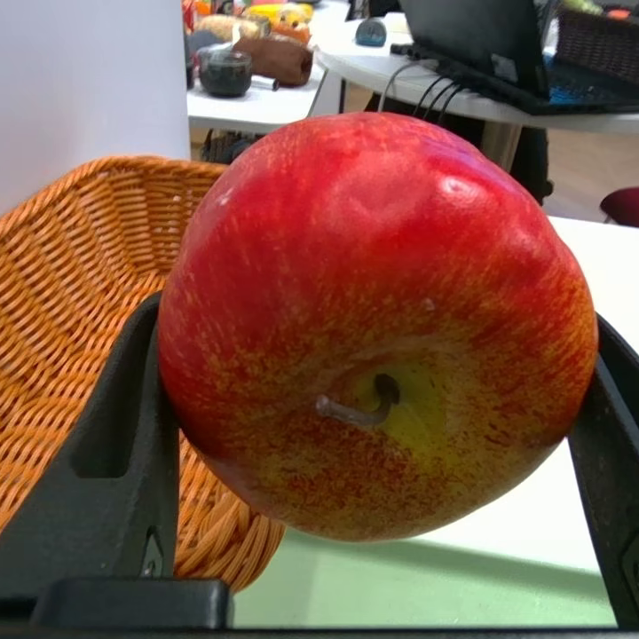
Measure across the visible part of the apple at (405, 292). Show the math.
Physical size ≈ 6.9 cm
Edge pixels: (227, 485), (511, 178)
Apparent size = sqrt((511 - 227)^2 + (485 - 178)^2) = 418 px
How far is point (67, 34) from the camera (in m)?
0.359
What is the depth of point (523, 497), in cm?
29.1
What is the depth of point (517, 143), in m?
1.197
